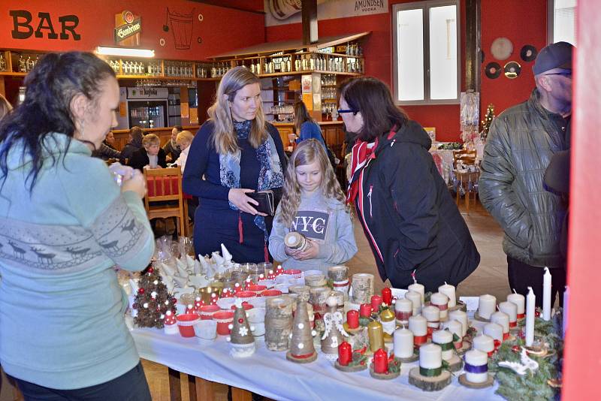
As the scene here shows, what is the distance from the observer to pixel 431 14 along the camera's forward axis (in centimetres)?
1227

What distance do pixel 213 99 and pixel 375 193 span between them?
34.0 feet

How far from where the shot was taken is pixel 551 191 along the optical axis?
2477 millimetres

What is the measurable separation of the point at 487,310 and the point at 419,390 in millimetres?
545

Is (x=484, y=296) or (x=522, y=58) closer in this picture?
(x=484, y=296)

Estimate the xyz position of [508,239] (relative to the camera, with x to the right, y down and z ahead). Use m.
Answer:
(0.91, 0.17, 2.68)

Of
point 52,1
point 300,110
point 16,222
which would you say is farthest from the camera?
point 52,1

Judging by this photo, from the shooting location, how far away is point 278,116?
40.8 feet

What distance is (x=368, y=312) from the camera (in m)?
2.06

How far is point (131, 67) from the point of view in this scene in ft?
37.2

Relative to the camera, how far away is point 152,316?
7.28 feet

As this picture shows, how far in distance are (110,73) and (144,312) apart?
109cm

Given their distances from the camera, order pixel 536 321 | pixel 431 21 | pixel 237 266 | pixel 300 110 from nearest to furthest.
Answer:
pixel 536 321 < pixel 237 266 < pixel 300 110 < pixel 431 21

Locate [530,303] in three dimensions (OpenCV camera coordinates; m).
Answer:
(0.61, 0.27, 1.62)

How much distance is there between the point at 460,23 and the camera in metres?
11.9

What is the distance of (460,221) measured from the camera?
8.18 ft

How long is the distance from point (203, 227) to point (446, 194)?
126 cm

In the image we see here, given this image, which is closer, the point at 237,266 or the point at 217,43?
the point at 237,266

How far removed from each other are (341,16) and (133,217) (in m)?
12.8

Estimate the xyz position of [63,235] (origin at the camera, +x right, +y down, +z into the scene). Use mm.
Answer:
(-513, 76, 1325)

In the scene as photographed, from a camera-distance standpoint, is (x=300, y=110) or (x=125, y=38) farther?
(x=125, y=38)

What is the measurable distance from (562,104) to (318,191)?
45.0 inches

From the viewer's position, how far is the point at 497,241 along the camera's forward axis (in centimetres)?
677
